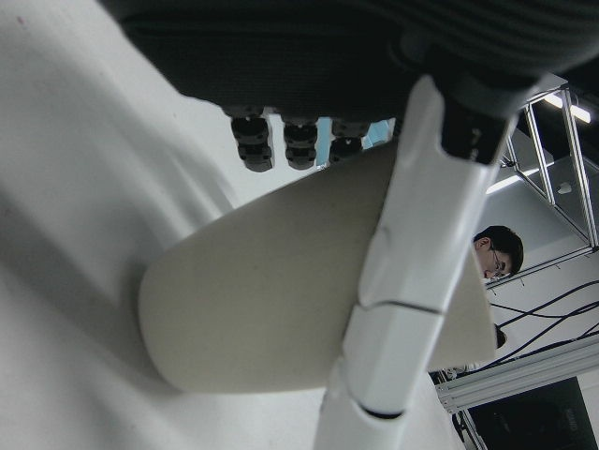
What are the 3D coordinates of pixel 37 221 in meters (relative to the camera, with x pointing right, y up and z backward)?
(-0.081, 0.000, -0.132)

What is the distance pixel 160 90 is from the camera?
0.250 metres

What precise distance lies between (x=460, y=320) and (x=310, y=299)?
37 millimetres

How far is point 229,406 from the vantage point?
18.7cm

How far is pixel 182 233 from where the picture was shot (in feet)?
0.684

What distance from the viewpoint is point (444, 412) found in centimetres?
87.9

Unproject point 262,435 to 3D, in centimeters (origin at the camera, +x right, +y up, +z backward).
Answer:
(-1.8, -9.9, -20.3)

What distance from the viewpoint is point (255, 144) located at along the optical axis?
0.561 ft

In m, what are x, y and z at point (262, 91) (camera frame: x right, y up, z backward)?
(-0.008, 0.028, -0.091)

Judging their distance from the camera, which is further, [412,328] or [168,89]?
[168,89]

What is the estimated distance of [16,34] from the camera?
15.7 centimetres

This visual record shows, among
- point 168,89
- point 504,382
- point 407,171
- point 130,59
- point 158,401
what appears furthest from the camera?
point 504,382

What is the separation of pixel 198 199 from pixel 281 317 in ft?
0.463

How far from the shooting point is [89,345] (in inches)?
5.17

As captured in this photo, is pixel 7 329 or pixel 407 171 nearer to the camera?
pixel 407 171

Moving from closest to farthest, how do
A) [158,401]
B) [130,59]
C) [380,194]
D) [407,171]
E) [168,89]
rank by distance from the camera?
[407,171], [380,194], [158,401], [130,59], [168,89]

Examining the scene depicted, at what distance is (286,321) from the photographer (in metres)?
0.114

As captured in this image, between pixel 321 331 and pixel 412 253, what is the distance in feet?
0.137

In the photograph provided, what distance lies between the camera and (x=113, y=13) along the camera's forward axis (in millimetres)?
75

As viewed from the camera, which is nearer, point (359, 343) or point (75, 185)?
point (359, 343)

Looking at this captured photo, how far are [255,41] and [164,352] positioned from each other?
10.2 centimetres

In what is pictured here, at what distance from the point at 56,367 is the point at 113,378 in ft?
0.066

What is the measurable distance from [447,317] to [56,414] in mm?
104
